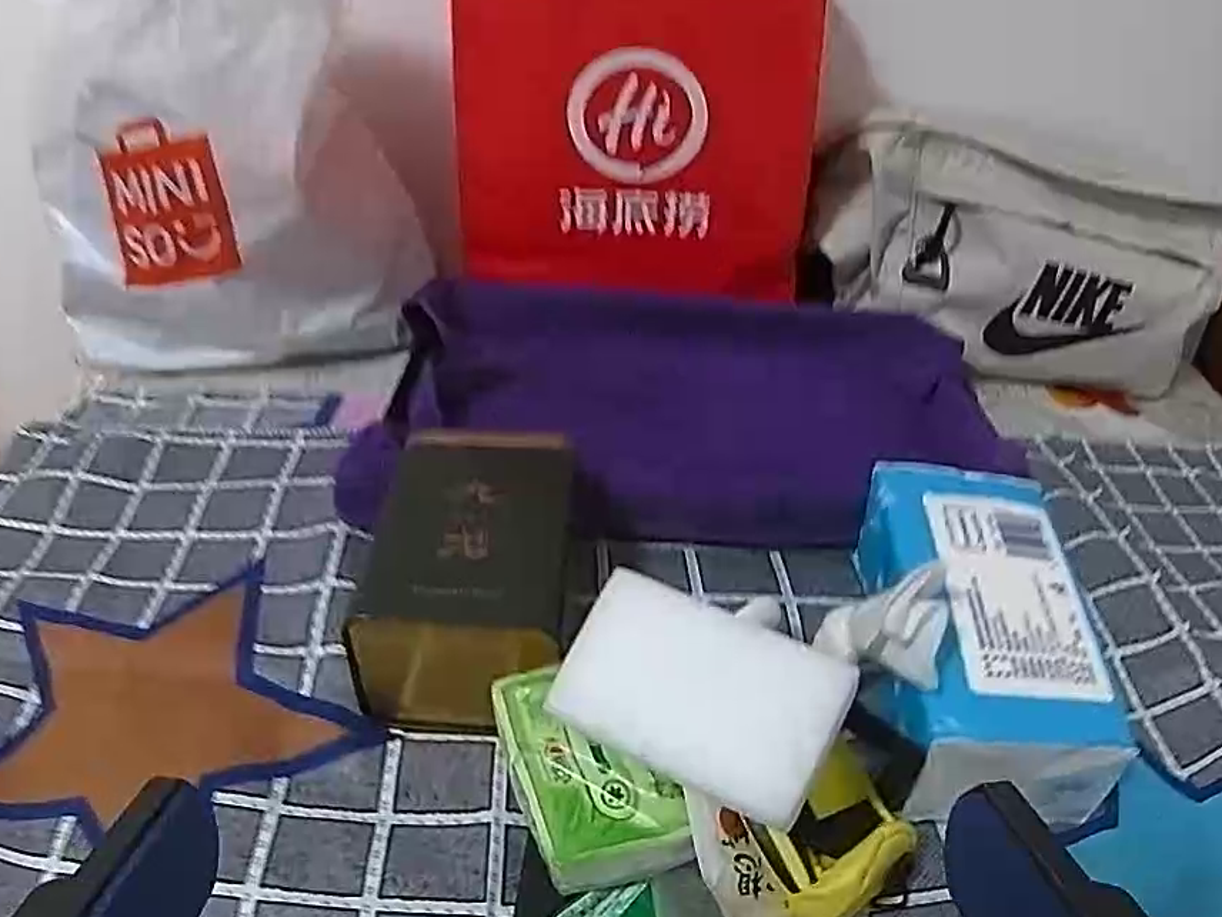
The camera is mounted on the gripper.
(1) Suppose the white rectangular foam sponge located at (718, 703) stays put and the brown felt star located at (170, 696) gets nudged toward it. Seen from the camera, does the brown felt star located at (170, 696) slide right or left? Format: JSON
Solution: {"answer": "right"}
(2) If I tell a helper to swap the brown felt star located at (170, 696) with the white rectangular foam sponge located at (718, 703), in which direction would they carry the brown felt star located at (170, 696) across the image, right or left? Format: JSON
Solution: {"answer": "right"}
